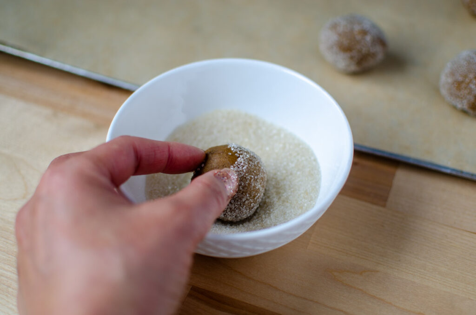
narrower than 0.069 metres, the white ceramic bowl? Format: JSON Answer: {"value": false}
narrower than 0.017 metres, the cookie dough ball at (245, 178)? Format: JSON Answer: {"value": false}
depth from camera for the white ceramic bowl
(Unit: metres) Format: JSON Answer: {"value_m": 0.288}
Estimate how far the white ceramic bowl at (253, 99) lies from the cookie dough ball at (245, 178) in the physical scene. (Unit: metres) Format: JSON Answer: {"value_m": 0.069}
distance camera the cookie dough ball at (245, 178)
(Unit: metres) Format: JSON Answer: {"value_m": 0.232}
